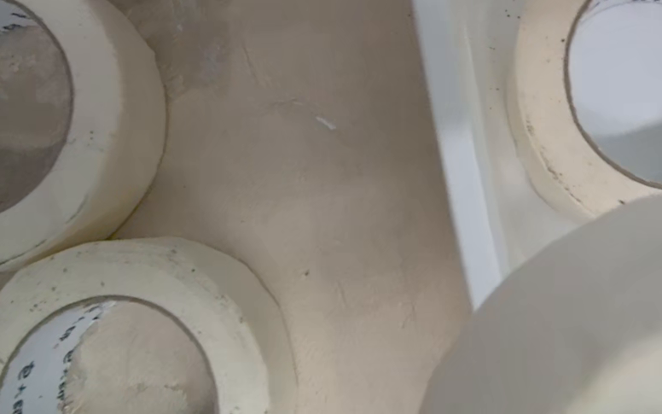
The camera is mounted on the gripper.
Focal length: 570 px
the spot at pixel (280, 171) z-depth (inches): 10.0
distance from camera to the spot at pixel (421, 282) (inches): 9.4
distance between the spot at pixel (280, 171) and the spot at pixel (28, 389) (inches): 4.6
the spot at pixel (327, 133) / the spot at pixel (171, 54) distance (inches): 2.9
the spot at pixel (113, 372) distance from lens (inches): 10.6
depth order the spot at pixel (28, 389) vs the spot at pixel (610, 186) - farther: spot at pixel (28, 389)
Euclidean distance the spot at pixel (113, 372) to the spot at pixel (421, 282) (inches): 5.1
